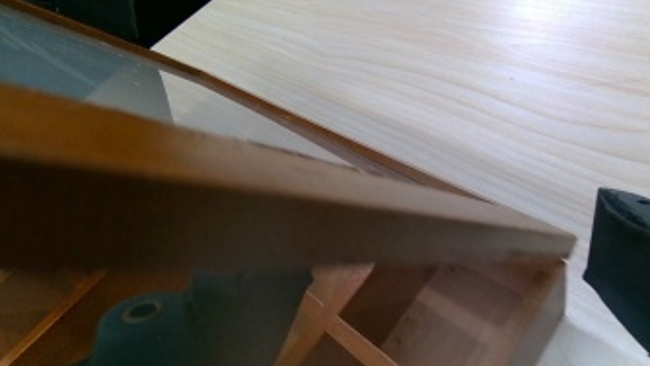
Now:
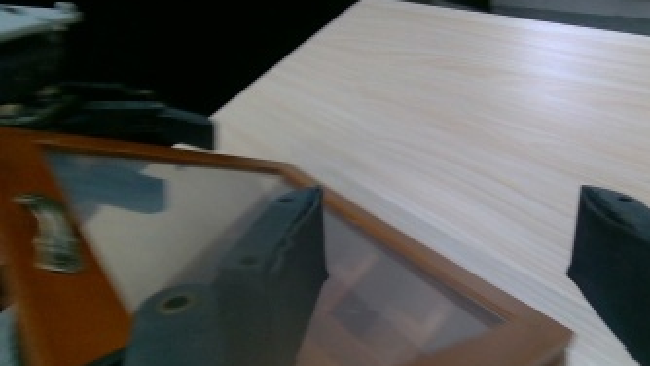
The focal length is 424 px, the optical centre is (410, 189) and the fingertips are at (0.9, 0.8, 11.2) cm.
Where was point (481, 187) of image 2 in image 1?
[453, 98]
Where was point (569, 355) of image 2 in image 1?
[567, 270]
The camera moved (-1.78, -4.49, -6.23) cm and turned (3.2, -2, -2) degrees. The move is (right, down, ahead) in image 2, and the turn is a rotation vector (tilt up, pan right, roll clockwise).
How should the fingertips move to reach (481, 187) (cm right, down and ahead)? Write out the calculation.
In image 1: (453, 98)
Lens distortion: small
With the camera's turn undone = (453, 98) rotated by (-3.2, 2, 2) degrees = (470, 124)
Parallax in y = 124 - 187 = -63 px
Pixels from centre = 124 - 189 = -65 px
Depth = (focal length * move down - pixels from centre * move ahead) / parallax = (424 * (-4.49) - (-65) * (-6.23)) / (-63) = (-1903.76 - 404.95) / (-63) = -2308.71 / (-63) = 36.6 cm
Right of the camera = (x - centre x) * depth / focal length = (481 - 410) * 36.6 / 424 = 6.1 cm
Down from the camera = (y - centre y) * depth / focal length = (187 - 189) * 36.6 / 424 = -0.2 cm
From the fingertips = (right, down, depth) - fingertips = (6.1, -0.2, 36.6) - (0.9, 0.8, 11.2) = (5.2, -1.0, 25.4) cm
Between the fingers? no
